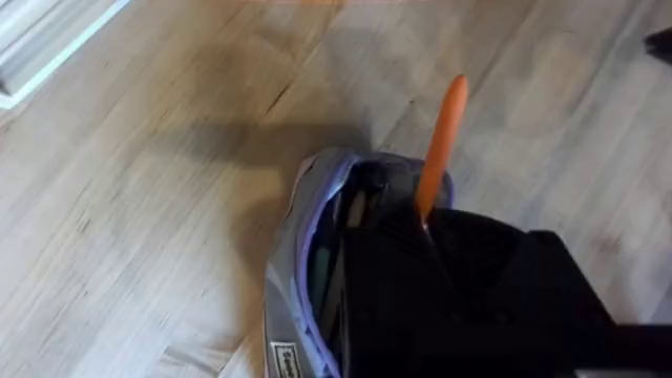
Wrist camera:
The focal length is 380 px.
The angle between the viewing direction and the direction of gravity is 11°.
